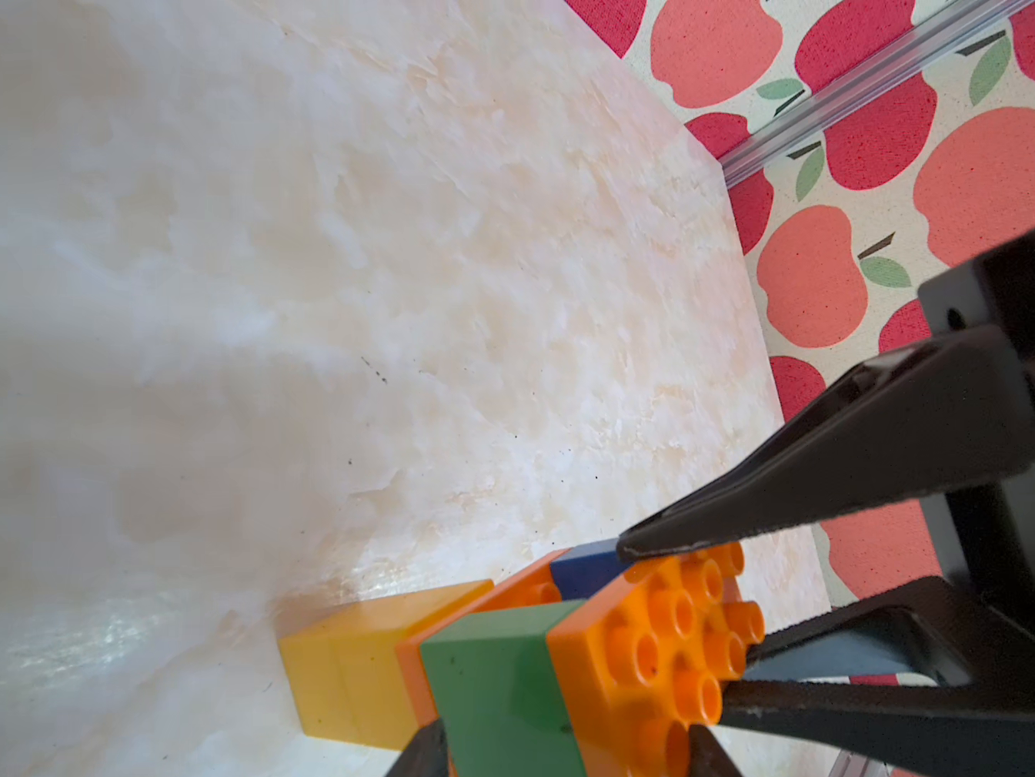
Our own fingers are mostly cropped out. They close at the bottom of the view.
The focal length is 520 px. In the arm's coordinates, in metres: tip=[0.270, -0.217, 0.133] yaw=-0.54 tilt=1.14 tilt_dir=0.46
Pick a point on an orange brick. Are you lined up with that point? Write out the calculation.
Orange brick: at (648, 649)
Going straight down, the gripper lands at: (540, 742)
Gap right in the image ~ 0.004 m
Gap up in the image ~ 0.015 m
Image right, in the arm's axes = (cos(yaw), sin(yaw)) = (cos(-0.54), sin(-0.54)) = (0.858, -0.514)
Image up, in the arm's axes = (-sin(yaw), cos(yaw)) = (0.514, 0.858)
Move = gap right * image right + gap up * image up = 0.004 * (0.858, -0.514) + 0.015 * (0.514, 0.858) = (0.011, 0.011) m
Goal = tip + move = (0.270, -0.217) + (0.011, 0.011) = (0.281, -0.206) m
Distance to move = sqrt(0.011**2 + 0.011**2) = 0.016 m
Lined up (within 0.02 m)? 0.016 < 0.02, so yes
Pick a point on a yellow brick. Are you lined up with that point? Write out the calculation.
Yellow brick: at (340, 662)
Going straight down, the gripper lands at: (540, 742)
Gap right in the image ~ -0.003 m
Gap up in the image ~ 0.016 m
Image right, in the arm's axes = (cos(yaw), sin(yaw)) = (cos(-0.54), sin(-0.54)) = (0.858, -0.514)
Image up, in the arm's axes = (-sin(yaw), cos(yaw)) = (0.514, 0.858)
Move = gap right * image right + gap up * image up = -0.003 * (0.858, -0.514) + 0.016 * (0.514, 0.858) = (0.006, 0.015) m
Goal = tip + move = (0.270, -0.217) + (0.006, 0.015) = (0.276, -0.202) m
Distance to move = sqrt(0.006**2 + 0.015**2) = 0.016 m
Lined up (within 0.02 m)? 0.016 < 0.02, so yes
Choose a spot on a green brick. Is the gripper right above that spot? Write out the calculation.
Green brick: at (489, 665)
Going straight down, the gripper lands at: (540, 742)
Gap right in the image ~ -0.009 m
Gap up in the image ~ 0.013 m
Image right, in the arm's axes = (cos(yaw), sin(yaw)) = (cos(-0.54), sin(-0.54)) = (0.858, -0.514)
Image up, in the arm's axes = (-sin(yaw), cos(yaw)) = (0.514, 0.858)
Move = gap right * image right + gap up * image up = -0.009 * (0.858, -0.514) + 0.013 * (0.514, 0.858) = (-0.001, 0.016) m
Goal = tip + move = (0.270, -0.217) + (-0.001, 0.016) = (0.269, -0.201) m
Distance to move = sqrt((-0.001)**2 + 0.016**2) = 0.016 m
Lined up (within 0.02 m)? 0.016 < 0.02, so yes
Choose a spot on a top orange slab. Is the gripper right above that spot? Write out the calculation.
Top orange slab: at (530, 588)
Going straight down, the gripper lands at: (540, 742)
Gap right in the image ~ 0.019 m
Gap up in the image ~ 0.032 m
Image right, in the arm's axes = (cos(yaw), sin(yaw)) = (cos(-0.54), sin(-0.54)) = (0.858, -0.514)
Image up, in the arm's axes = (-sin(yaw), cos(yaw)) = (0.514, 0.858)
Move = gap right * image right + gap up * image up = 0.019 * (0.858, -0.514) + 0.032 * (0.514, 0.858) = (0.033, 0.018) m
Goal = tip + move = (0.270, -0.217) + (0.033, 0.018) = (0.303, -0.199) m
Distance to move = sqrt(0.033**2 + 0.018**2) = 0.038 m
Lined up (within 0.02 m)? 0.038 >= 0.02, so no
